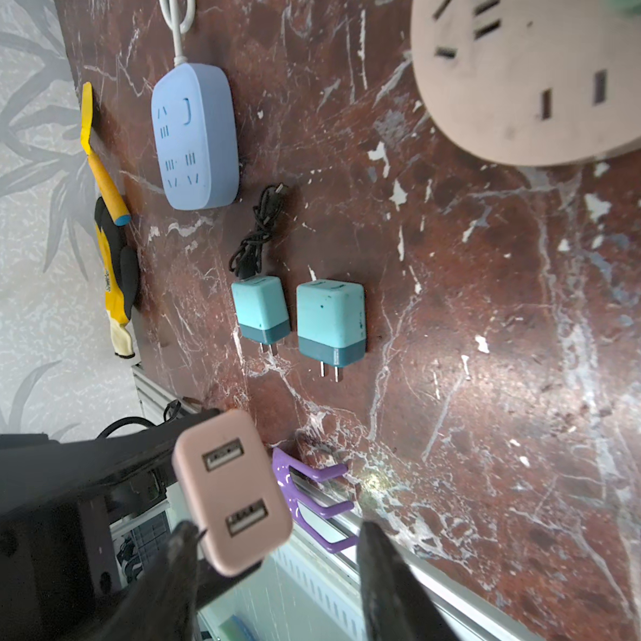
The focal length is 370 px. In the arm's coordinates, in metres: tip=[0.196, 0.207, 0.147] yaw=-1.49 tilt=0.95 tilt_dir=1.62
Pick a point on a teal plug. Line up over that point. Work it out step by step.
Teal plug: pixel (331, 301)
Spot straight below the gripper: (511, 364)
Gap right in the picture ≈ -0.090 m
Gap up in the picture ≈ 0.006 m
Picture right, in the arm's axes = (cos(yaw), sin(yaw)) = (cos(-1.49), sin(-1.49)) = (0.081, -0.997)
Picture up, in the arm's axes = (-sin(yaw), cos(yaw)) = (0.997, 0.081)
Move = gap right × picture right + gap up × picture up = -0.090 × (0.081, -0.997) + 0.006 × (0.997, 0.081) = (-0.001, 0.090) m
Target = tip + move = (0.196, 0.207) + (-0.001, 0.090) = (0.195, 0.297) m
Length of the move = √((-0.001)² + 0.090²) = 0.090 m
Lined up before the move (within 0.02 m)? 0.090 ≥ 0.02, so no
